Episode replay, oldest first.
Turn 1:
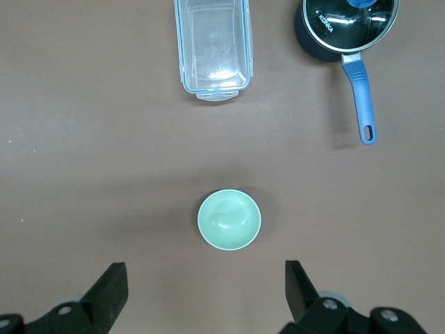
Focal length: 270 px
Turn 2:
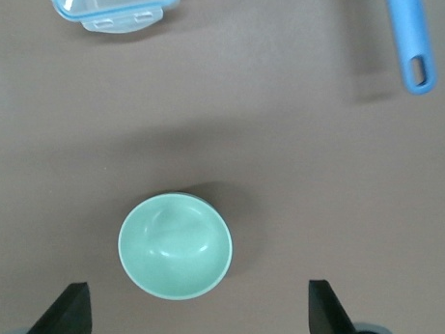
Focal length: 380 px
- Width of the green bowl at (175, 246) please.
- 0.138 m.
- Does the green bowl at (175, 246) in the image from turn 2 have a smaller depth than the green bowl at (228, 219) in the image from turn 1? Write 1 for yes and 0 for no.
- 1
